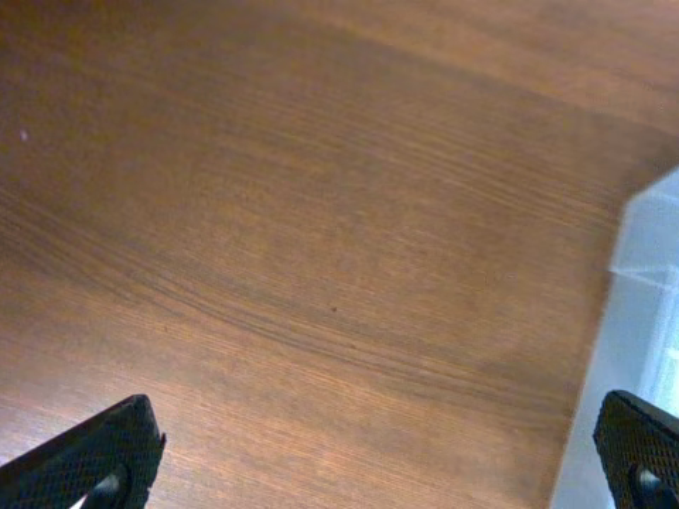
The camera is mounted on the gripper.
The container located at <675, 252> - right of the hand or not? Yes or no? yes
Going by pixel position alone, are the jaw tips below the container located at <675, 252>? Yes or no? Yes.
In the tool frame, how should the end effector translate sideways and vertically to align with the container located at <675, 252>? In the gripper's own frame, pointing the fingers straight at the container located at <675, 252> calls for a shift of 17.2 cm to the right and 4.4 cm down.
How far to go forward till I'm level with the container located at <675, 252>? The fingertips would draw level with the container located at <675, 252> after a forward move of 17.1 cm.
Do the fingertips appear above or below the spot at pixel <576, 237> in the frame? The fingertips appear below the spot at pixel <576, 237> in the frame.
